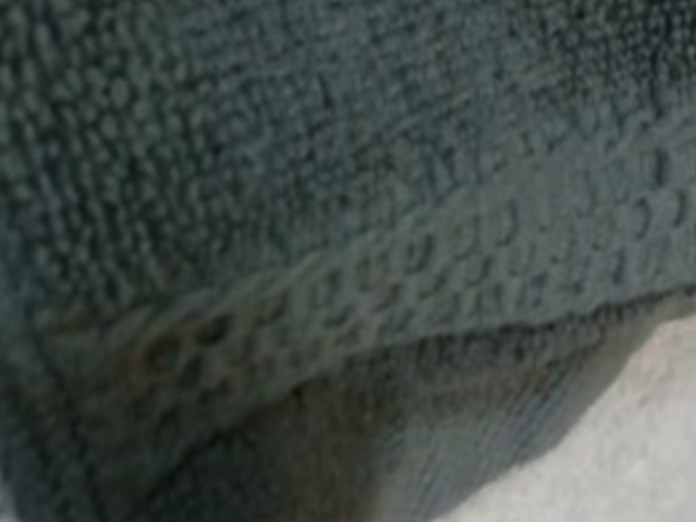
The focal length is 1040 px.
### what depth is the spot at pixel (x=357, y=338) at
From where the picture was taken, the spot at pixel (x=357, y=338) is about 11.2 centimetres away.

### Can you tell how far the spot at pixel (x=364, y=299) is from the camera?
Measured from the camera, the spot at pixel (x=364, y=299) is 10.9 centimetres away.

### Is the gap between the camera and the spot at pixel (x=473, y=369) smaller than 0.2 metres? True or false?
True.

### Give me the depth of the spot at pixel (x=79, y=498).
The range from the camera to the spot at pixel (x=79, y=498) is 8.9 centimetres.

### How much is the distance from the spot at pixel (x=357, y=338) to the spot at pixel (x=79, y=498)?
The real-world distance between the spot at pixel (x=357, y=338) and the spot at pixel (x=79, y=498) is approximately 3.5 centimetres.

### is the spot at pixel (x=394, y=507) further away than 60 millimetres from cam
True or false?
True.

